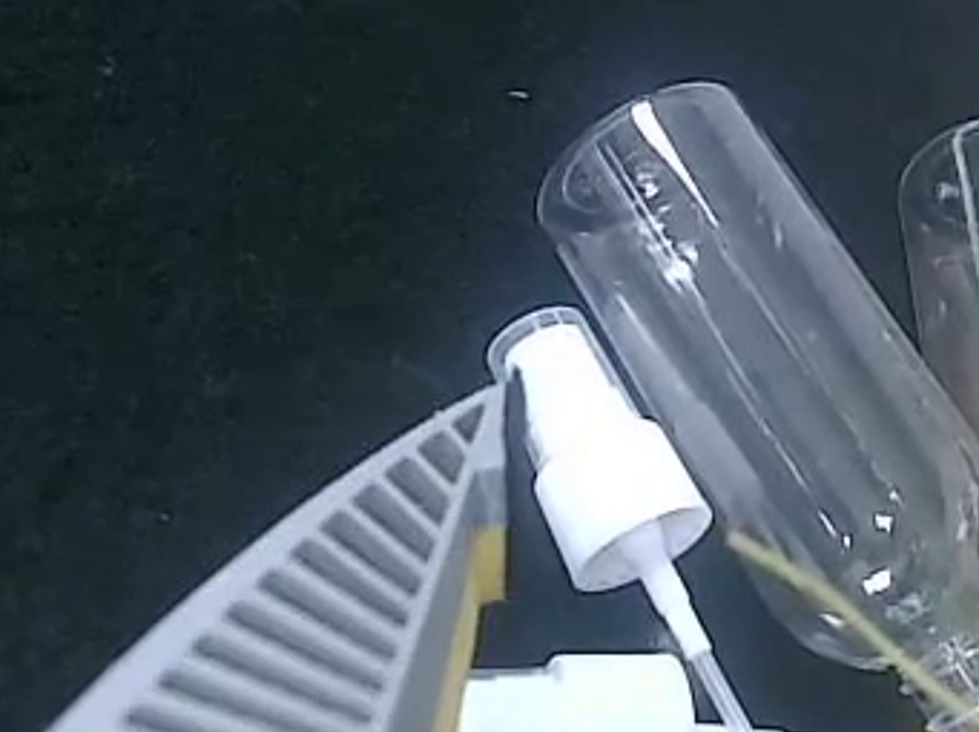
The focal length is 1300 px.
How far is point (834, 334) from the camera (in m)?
0.200
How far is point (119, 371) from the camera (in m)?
0.190
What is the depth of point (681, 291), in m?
0.205
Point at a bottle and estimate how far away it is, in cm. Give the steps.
Position in the image: (745, 325)
Edge pixels: (701, 483), (906, 341)
Span in pixels = sqrt((906 - 701)^2 + (483 - 341)^2) = 249 px
True span: about 3.9 cm
Depth = focal length * true span / span in pixels = 1300 * 3.9 / 249 = 20.4 cm
